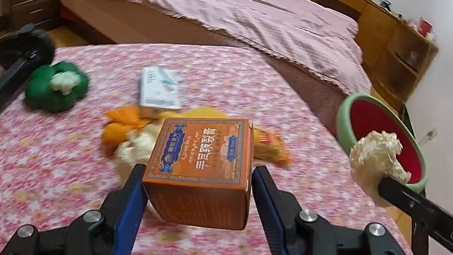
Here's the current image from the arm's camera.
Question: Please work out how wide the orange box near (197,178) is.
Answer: ~4.7cm.

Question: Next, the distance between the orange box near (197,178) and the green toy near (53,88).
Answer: ~23.9cm.

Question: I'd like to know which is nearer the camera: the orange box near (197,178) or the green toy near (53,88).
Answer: The orange box.

